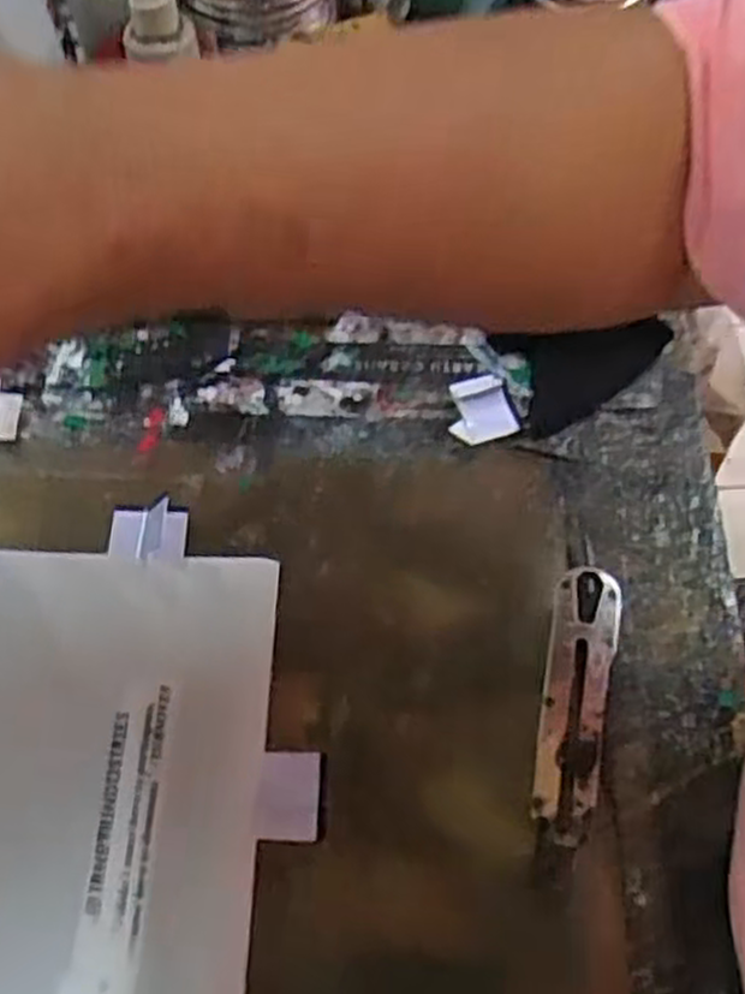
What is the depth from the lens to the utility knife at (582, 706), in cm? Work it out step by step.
Edge pixels: (592, 566), (556, 844)
Physical size across the line of sight ≈ 13.2 cm
Size in pixels = √((592 − 556)² + (844 − 566)²) = 280 px
Focal length ≈ 950 px
Distance from the camera = focal length × physical size / size in pixels = 950 × 13.2 / 280 = 44.8 cm
